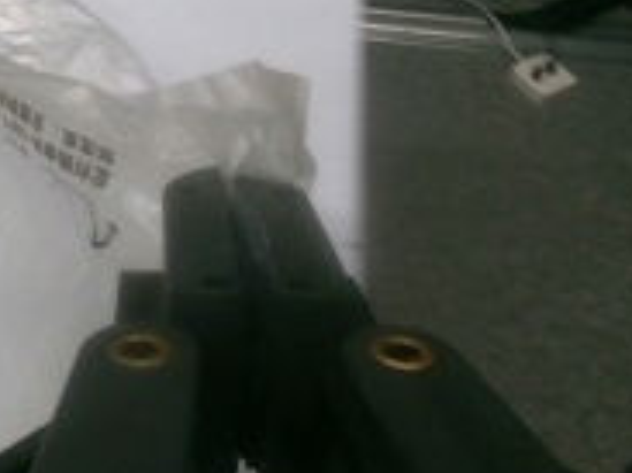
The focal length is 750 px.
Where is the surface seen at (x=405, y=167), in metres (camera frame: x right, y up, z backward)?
(0.119, 0.098, -1.096)

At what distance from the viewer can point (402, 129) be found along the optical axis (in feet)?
3.731

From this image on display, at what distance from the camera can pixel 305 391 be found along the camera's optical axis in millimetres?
79

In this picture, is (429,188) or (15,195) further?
(429,188)

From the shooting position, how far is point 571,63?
4.090 ft

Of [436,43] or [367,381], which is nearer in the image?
[367,381]

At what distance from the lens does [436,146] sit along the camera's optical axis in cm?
112.4

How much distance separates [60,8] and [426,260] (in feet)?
2.782

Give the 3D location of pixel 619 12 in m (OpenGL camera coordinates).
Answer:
(0.485, 0.369, -1.329)

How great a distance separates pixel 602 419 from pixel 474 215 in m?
0.291

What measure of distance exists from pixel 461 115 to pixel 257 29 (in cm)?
98.3

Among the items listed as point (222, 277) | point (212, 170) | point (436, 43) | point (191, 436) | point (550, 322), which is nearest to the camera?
point (191, 436)

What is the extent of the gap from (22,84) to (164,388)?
11.6 cm

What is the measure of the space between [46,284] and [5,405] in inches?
1.03

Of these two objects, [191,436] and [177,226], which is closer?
[191,436]

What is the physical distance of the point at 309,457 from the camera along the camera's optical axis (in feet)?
0.264

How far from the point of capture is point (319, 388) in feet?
0.260

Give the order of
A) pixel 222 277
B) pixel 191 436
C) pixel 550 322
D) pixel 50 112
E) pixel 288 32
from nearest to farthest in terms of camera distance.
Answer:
pixel 191 436 → pixel 222 277 → pixel 50 112 → pixel 288 32 → pixel 550 322

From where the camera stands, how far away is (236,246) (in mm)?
92

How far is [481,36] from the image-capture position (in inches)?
50.13

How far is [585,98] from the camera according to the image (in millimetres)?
1204

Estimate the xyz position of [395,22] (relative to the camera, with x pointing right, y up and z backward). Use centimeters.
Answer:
(12.5, 35.6, -128.1)

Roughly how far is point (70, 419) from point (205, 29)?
0.171m
